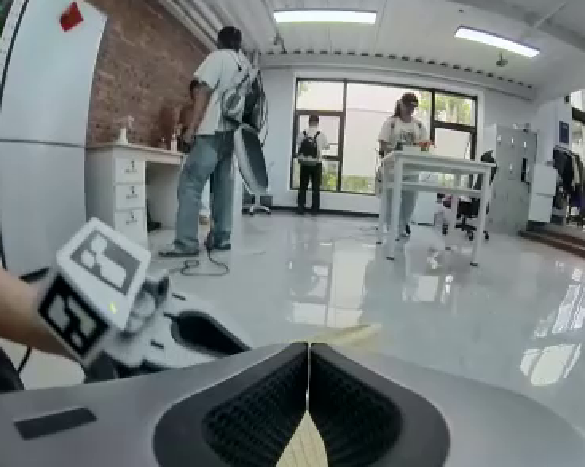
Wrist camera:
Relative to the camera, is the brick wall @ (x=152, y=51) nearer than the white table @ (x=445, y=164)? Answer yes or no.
No.
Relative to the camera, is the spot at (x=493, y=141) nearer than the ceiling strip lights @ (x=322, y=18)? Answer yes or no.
No.
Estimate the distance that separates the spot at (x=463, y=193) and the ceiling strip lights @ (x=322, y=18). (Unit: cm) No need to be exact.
I get 248 cm.
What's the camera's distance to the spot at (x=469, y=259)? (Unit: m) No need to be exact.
1.75 m or so.
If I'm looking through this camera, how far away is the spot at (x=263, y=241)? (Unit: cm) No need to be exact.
205 cm.
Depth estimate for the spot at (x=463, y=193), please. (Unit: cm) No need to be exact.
Around 158 cm.
